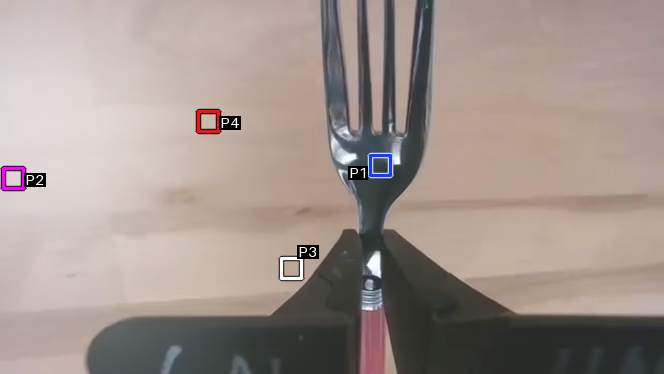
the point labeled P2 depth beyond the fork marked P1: 3.4 cm
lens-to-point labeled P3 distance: 17.6 cm
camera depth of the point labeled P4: 14.6 cm
